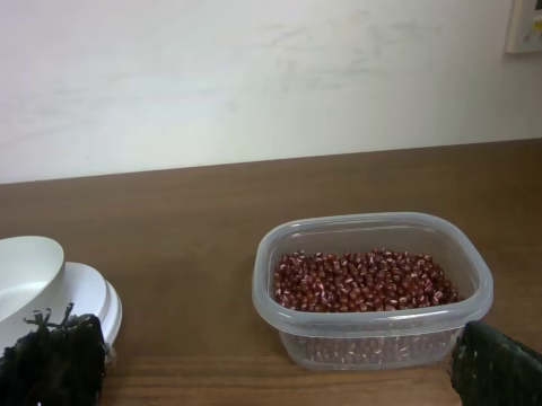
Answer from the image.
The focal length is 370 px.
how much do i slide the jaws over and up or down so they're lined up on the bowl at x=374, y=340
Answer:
About 0.057m to the right and 0.107m down.
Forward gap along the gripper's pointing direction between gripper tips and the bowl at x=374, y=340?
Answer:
Close to 0.106m.
